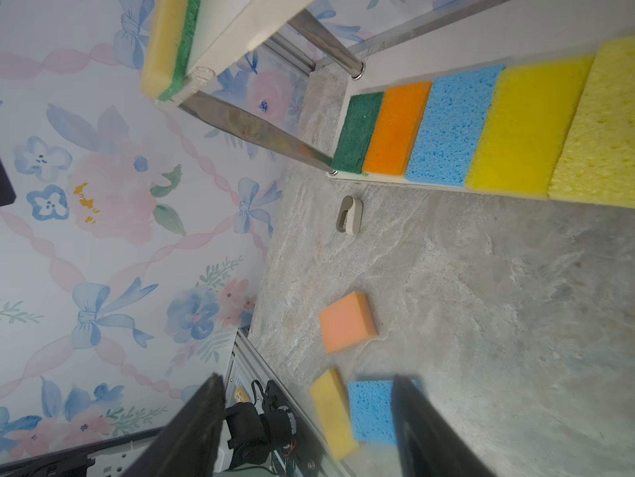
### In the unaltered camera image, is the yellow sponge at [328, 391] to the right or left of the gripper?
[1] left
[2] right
2

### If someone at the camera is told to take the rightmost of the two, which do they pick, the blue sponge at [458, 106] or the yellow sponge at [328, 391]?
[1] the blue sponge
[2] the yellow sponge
1

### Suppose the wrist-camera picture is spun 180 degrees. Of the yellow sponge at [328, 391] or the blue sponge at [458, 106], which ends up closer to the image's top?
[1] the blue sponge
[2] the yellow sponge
2

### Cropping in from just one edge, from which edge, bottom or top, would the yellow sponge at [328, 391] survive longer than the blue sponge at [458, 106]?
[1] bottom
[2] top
2

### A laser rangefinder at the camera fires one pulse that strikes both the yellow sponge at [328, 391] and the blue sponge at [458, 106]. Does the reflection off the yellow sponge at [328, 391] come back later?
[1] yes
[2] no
1

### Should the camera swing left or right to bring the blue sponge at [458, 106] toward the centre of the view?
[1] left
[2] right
2

